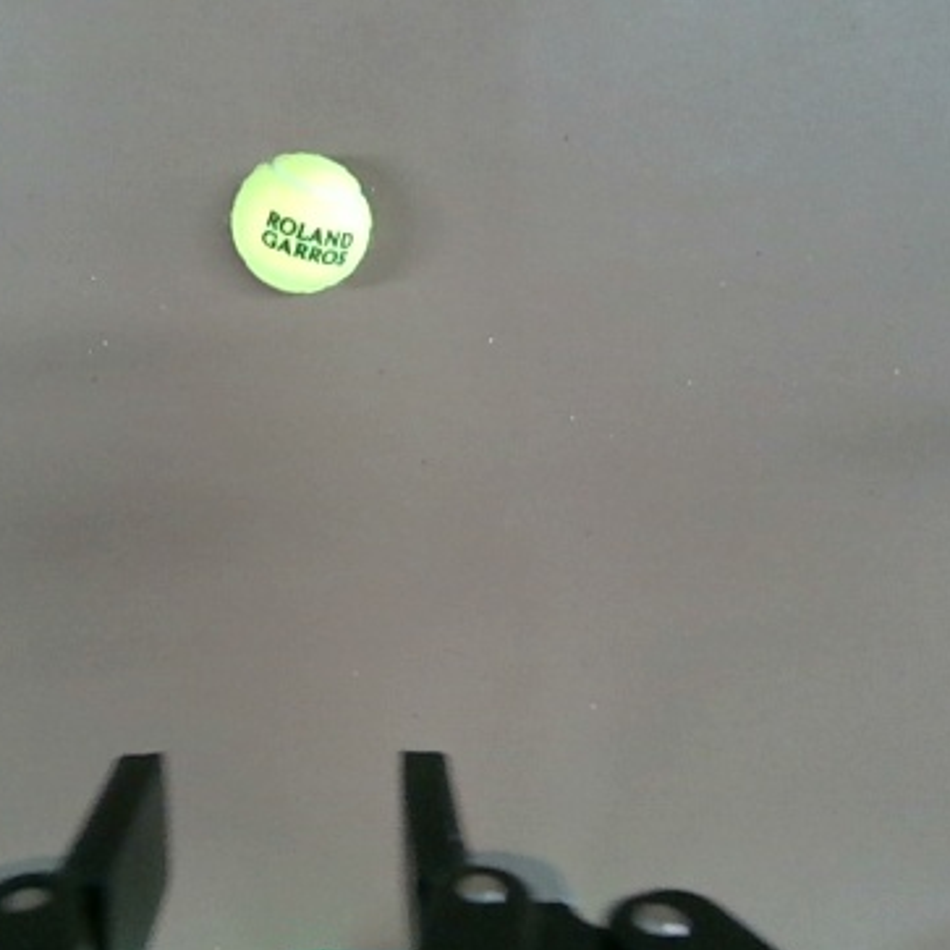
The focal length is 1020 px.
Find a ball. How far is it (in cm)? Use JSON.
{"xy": [299, 223], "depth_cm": 47.4}
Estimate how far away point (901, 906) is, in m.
0.638
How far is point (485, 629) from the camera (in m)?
0.599
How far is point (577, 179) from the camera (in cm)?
52.2
